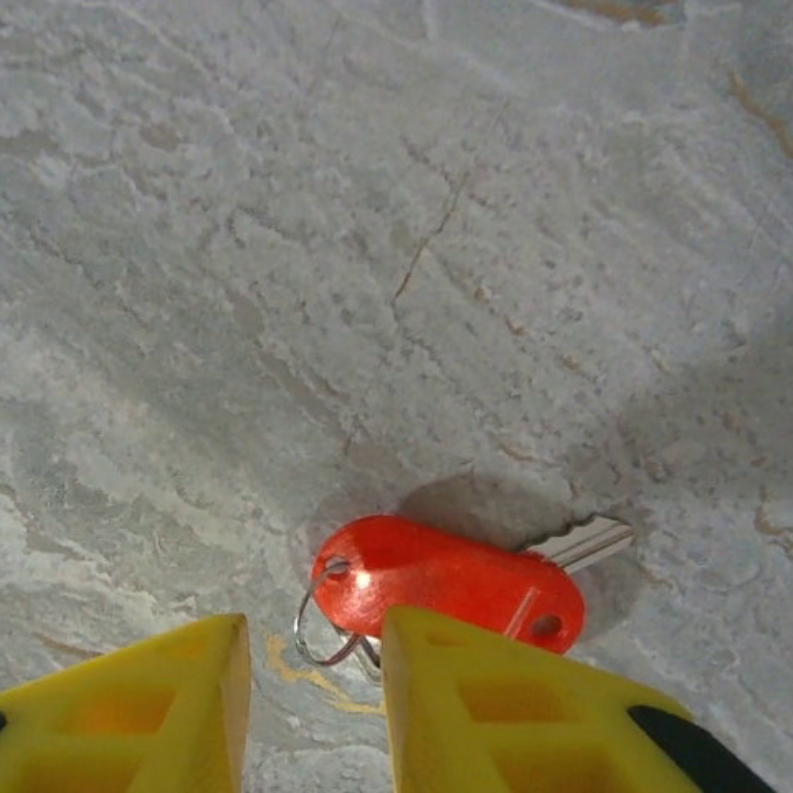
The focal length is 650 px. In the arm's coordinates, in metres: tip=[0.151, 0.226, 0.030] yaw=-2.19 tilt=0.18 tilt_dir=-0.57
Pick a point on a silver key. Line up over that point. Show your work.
Silver key: pixel (592, 541)
Spot straight below the gripper: (316, 587)
Offset right in the image ≈ 0.048 m
Offset up in the image ≈ 0.006 m
Image right, in the arm's axes = (cos(yaw), sin(yaw)) = (cos(-2.19), sin(-2.19)) = (-0.580, -0.814)
Image up, in the arm's axes = (-sin(yaw), cos(yaw)) = (0.814, -0.580)
Move = offset right × image right + offset up × image up = 0.048 × (-0.580, -0.814) + 0.006 × (0.814, -0.580) = (-0.023, -0.043) m
Goal = tip + move = (0.151, 0.226) + (-0.023, -0.043) = (0.128, 0.183) m
Length of the move = √((-0.023)² + (-0.043)²) = 0.049 m
Lined up to begin with (within 0.02 m)? 0.049 ≥ 0.02, so no
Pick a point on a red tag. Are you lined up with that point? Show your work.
Red tag: pixel (403, 562)
Spot straight below the gripper: (316, 587)
Offset right in the image ≈ 0.015 m
Offset up in the image ≈ 0.005 m
Image right, in the arm's axes = (cos(yaw), sin(yaw)) = (cos(-2.19), sin(-2.19)) = (-0.580, -0.814)
Image up, in the arm's axes = (-sin(yaw), cos(yaw)) = (0.814, -0.580)
Move = offset right × image right + offset up × image up = 0.015 × (-0.580, -0.814) + 0.005 × (0.814, -0.580) = (-0.005, -0.015) m
Goal = tip + move = (0.151, 0.226) + (-0.005, -0.015) = (0.146, 0.211) m
Length of the move = √((-0.005)² + (-0.015)²) = 0.016 m
Lined up (within 0.02 m)? 0.016 < 0.02, so yes
